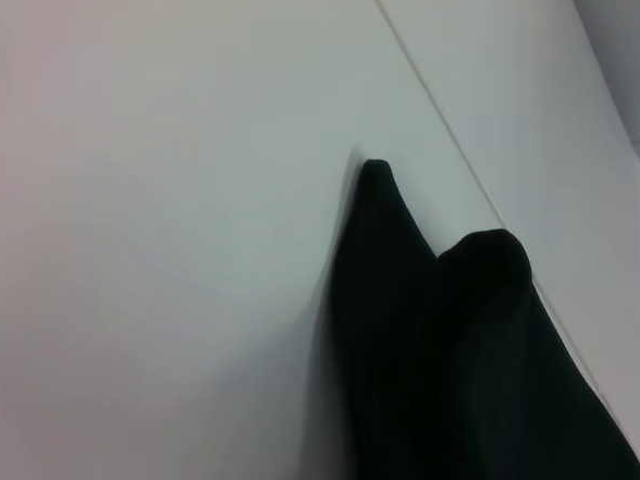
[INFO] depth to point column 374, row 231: 272mm
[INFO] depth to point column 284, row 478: 199mm
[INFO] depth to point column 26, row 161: 153mm
